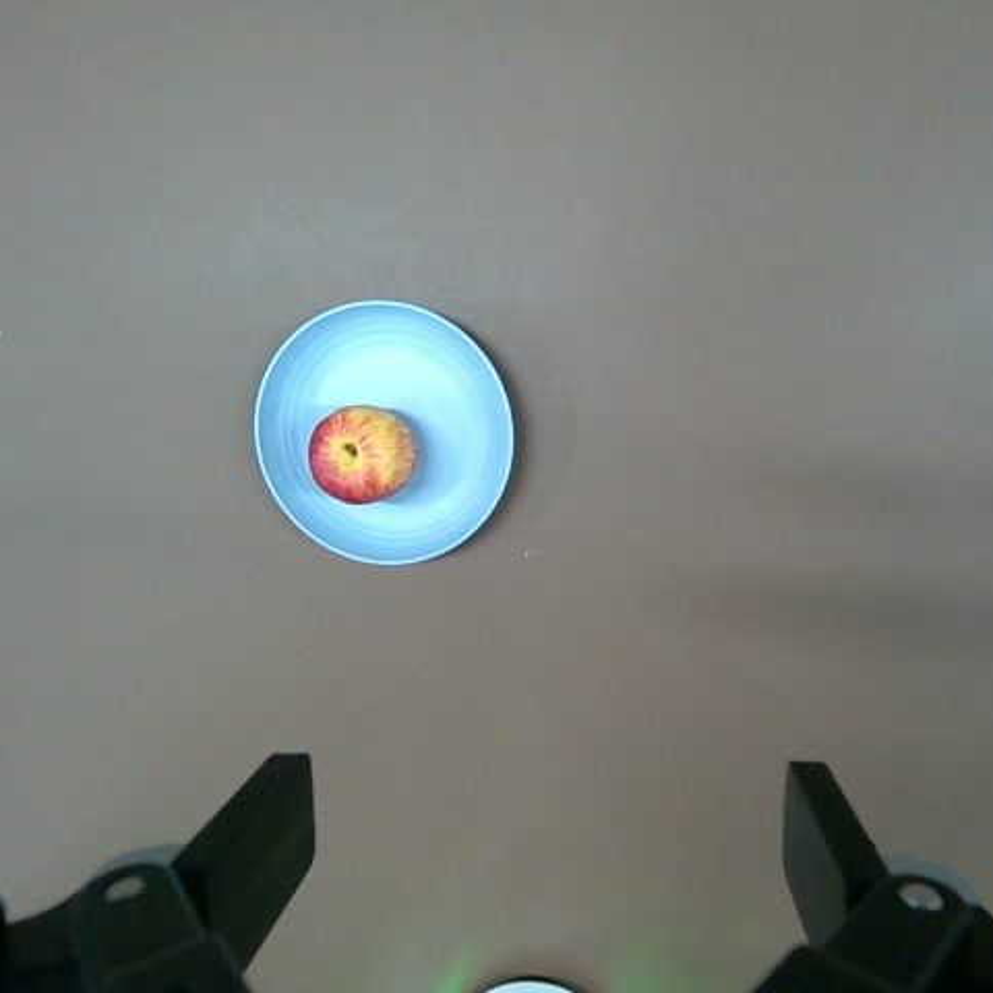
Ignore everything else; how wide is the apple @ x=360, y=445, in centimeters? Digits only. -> 7.5
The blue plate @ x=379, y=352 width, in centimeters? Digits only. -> 19.9
